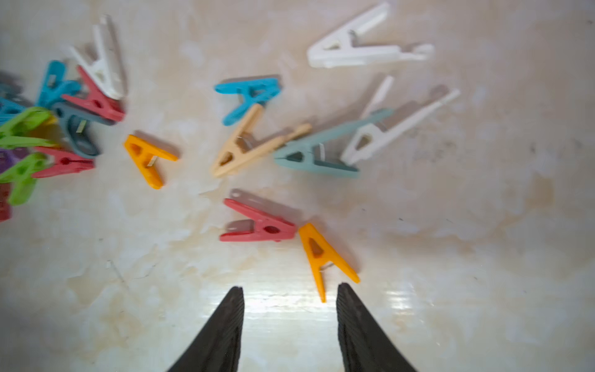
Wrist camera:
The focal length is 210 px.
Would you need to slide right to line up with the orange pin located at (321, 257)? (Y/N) Y
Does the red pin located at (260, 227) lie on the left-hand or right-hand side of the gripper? Left, judging by the image.
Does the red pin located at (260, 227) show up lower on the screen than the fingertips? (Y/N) N.
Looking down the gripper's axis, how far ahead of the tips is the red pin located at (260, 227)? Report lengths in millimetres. 58 millimetres along the approach axis.
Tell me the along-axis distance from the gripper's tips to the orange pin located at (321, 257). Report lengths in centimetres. Something like 4.6 centimetres.
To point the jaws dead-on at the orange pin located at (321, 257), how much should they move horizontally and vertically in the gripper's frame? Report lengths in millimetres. Go 20 millimetres to the right and 22 millimetres down.
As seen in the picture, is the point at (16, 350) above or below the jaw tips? The point at (16, 350) appears below the jaw tips in the picture.
